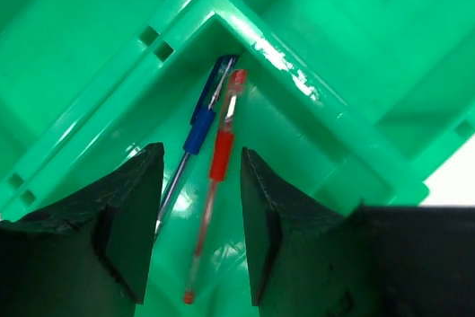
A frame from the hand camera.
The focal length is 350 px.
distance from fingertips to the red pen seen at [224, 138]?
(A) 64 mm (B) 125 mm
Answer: A
